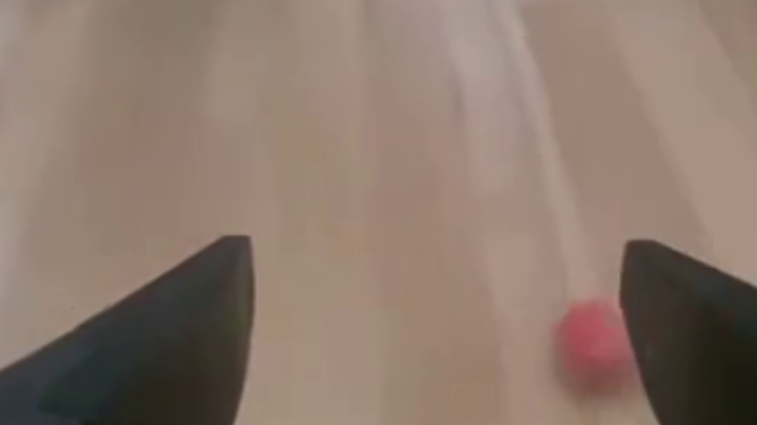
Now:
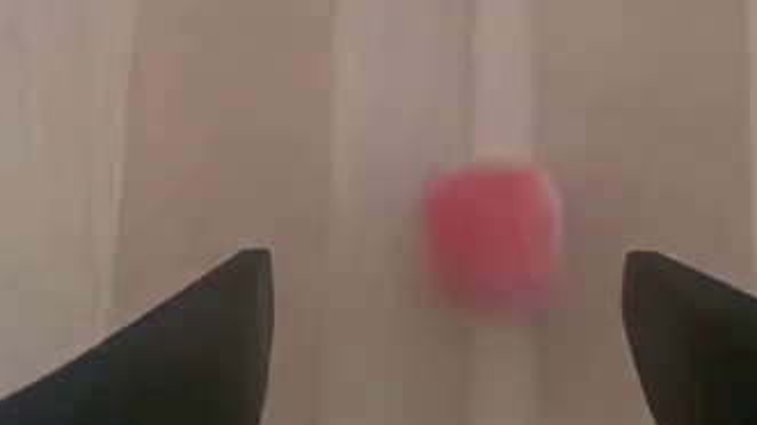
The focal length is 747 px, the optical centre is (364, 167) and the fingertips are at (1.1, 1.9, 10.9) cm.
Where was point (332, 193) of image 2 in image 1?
[496, 343]
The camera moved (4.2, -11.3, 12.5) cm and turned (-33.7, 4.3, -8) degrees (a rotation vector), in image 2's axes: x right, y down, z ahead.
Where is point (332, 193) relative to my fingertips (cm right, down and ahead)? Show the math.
Match in image 1: (496, 343)
Lens distortion: small
Corrected for the turn = (496, 343) rotated by (33.7, -4.3, 8) degrees = (446, -96)
Shift in y = -96 - 193 = -289 px
Pixels from centre = -96 - 167 = -263 px
Depth = (focal length * move down - pixels from centre * move ahead) / shift = (747 * (-11.3) - (-263) * 12.5) / (-289) = (-8441.1 - (-3287.5)) / (-289) = -5153.6 / (-289) = 17.8 cm
Right of the camera = (x - centre x) * depth / focal length = (332 - 364) * 17.8 / 747 = -0.8 cm
Down from the camera = (y - centre y) * depth / focal length = (193 - 167) * 17.8 / 747 = 0.6 cm
Offset = (right, down, depth) - fingertips = (-0.8, 0.6, 17.8) - (1.1, 1.9, 10.9) = (-1.9, -1.3, 6.9) cm
Between the fingers? no
